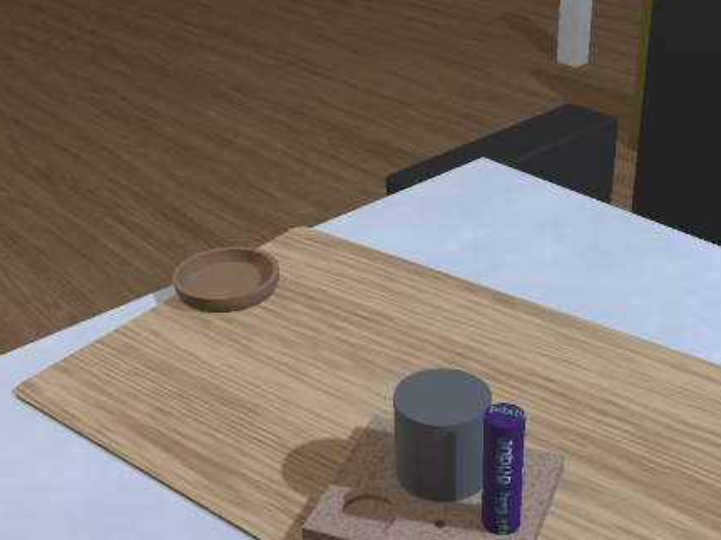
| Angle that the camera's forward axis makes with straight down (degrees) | 61 degrees |
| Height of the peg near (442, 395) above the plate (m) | 0.043 metres |
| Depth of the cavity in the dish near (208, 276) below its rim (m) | 0.009 metres |
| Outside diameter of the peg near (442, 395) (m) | 0.043 metres |
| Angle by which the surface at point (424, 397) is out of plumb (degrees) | 90 degrees |
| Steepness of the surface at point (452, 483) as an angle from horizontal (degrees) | 90 degrees |
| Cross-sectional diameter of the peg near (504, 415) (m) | 0.017 metres |
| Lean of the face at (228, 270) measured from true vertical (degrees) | 88 degrees |
